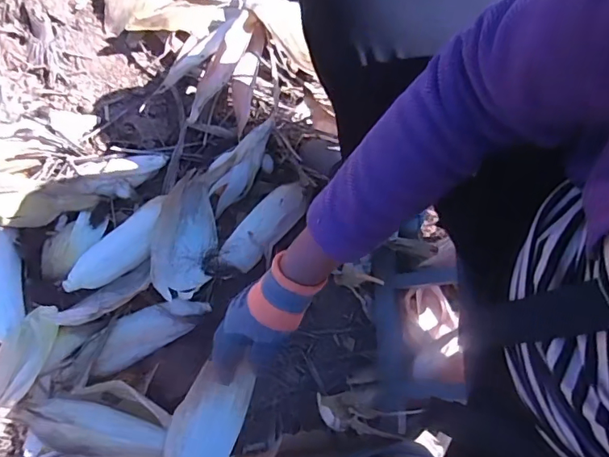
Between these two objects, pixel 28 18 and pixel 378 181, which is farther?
pixel 28 18

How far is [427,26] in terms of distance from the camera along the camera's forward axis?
1.441ft

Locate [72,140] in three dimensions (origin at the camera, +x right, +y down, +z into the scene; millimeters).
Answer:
(-374, -143, 759)

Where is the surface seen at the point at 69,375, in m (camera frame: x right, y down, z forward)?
(-0.326, 0.204, 0.654)

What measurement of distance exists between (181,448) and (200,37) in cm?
62.2

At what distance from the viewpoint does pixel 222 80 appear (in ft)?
2.328

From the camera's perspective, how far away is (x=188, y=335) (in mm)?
703

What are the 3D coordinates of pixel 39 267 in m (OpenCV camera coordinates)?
(-0.384, 0.057, 0.677)

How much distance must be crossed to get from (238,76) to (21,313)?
475 millimetres

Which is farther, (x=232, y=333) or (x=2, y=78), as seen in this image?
(x=2, y=78)

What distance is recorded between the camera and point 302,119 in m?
0.795

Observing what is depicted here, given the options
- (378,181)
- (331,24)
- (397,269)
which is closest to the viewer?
(378,181)

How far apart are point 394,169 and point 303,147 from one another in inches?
18.62

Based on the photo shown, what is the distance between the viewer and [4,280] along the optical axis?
2.203ft

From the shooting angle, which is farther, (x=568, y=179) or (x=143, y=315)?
(x=143, y=315)

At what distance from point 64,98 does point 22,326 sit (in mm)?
382

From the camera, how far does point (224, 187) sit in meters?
0.780

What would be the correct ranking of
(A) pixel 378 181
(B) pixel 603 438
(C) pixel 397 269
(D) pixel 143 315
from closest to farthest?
(B) pixel 603 438 < (A) pixel 378 181 < (D) pixel 143 315 < (C) pixel 397 269

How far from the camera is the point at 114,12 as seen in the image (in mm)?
738

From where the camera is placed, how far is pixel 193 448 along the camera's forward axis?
23.53 inches

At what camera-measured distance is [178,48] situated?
0.787 m

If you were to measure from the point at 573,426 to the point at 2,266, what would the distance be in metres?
0.706
